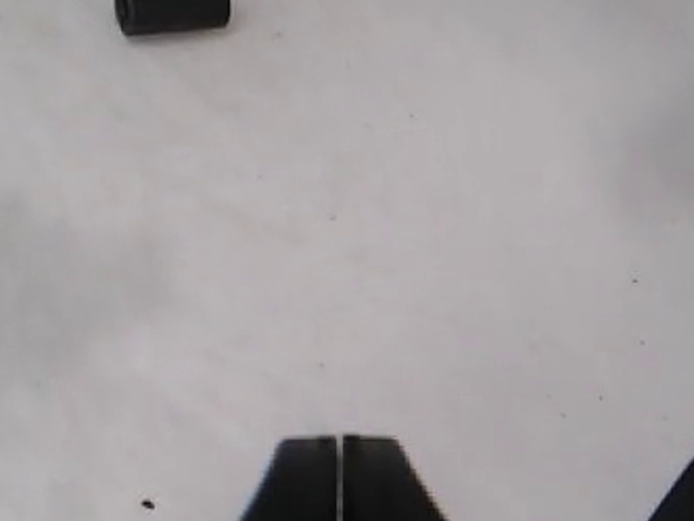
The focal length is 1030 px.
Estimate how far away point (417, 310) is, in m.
0.35
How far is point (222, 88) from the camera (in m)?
0.34
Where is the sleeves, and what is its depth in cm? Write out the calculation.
Location: (172, 3)
Edges: (116, 9), (229, 0)
Size in the image = √((229 - 116)² + (9 - 0)²) = 113 px
Physical size ≈ 3.6 cm
Distance from the camera = focal length · physical size / size in the image = 1030 · 3.6 / 113 = 32.8 cm
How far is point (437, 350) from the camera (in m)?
0.35
